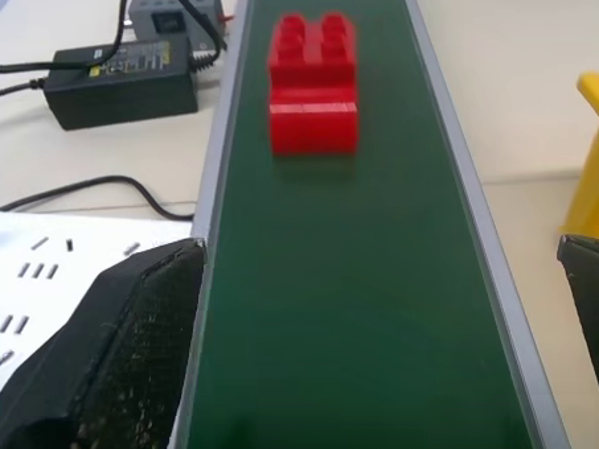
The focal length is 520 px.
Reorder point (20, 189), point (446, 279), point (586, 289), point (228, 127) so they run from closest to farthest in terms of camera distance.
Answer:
point (586, 289) → point (446, 279) → point (228, 127) → point (20, 189)

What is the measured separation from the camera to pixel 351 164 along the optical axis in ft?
0.603

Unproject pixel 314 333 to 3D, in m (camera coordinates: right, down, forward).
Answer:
(0.004, 0.029, 0.139)

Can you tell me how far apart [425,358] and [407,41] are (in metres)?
0.164

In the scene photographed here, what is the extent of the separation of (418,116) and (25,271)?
0.570 ft

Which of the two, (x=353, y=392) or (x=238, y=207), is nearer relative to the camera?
(x=353, y=392)

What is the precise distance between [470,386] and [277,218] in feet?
0.254

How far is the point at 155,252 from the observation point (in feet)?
0.292

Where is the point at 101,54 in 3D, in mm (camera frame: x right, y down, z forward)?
(-127, -110, 342)

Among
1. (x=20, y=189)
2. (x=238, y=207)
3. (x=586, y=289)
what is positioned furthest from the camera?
(x=20, y=189)

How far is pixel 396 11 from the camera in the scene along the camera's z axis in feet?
0.866

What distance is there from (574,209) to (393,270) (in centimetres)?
11.8

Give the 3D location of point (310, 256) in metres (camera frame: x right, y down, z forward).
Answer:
(0.003, 0.010, 0.157)

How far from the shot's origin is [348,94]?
183 mm

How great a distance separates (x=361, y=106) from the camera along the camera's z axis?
207 millimetres

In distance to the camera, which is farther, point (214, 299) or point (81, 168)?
point (81, 168)

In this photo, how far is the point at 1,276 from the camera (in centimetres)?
22.5

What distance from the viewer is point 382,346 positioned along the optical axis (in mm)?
135

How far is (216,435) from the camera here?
122 millimetres

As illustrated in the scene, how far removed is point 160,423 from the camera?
0.080m

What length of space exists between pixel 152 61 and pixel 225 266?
0.220 meters

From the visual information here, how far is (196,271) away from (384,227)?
3.09 inches

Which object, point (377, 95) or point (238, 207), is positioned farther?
point (377, 95)
